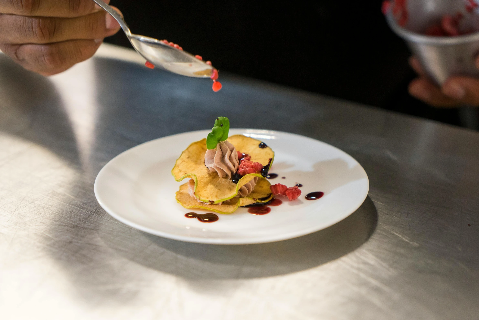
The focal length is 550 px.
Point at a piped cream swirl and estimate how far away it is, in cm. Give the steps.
Pixel: (222, 160)
Opposite edges: (216, 145), (231, 178)
Size in the image = sqrt((231 - 216)**2 + (178 - 145)**2) = 36 px
Real size ~ 3.3 cm
Depth = focal length * real size / size in the image = 550 * 3.3 / 36 = 50.4 cm
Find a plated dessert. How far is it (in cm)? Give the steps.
Pixel: (224, 171)
Opposite edges: (176, 180), (272, 161)
Size in the image = sqrt((272 - 176)**2 + (180 - 161)**2) = 98 px
Real size ~ 8.8 cm
Depth = focal length * real size / size in the image = 550 * 8.8 / 98 = 49.4 cm
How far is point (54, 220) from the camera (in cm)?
47.2
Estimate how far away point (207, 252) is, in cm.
43.2
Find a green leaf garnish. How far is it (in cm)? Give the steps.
Pixel: (218, 132)
Opposite edges: (208, 149), (226, 117)
Size in the image = sqrt((226 - 208)**2 + (149 - 117)**2) = 37 px
Real size ~ 3.2 cm
Depth = focal length * real size / size in the image = 550 * 3.2 / 37 = 47.6 cm
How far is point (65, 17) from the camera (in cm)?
57.0
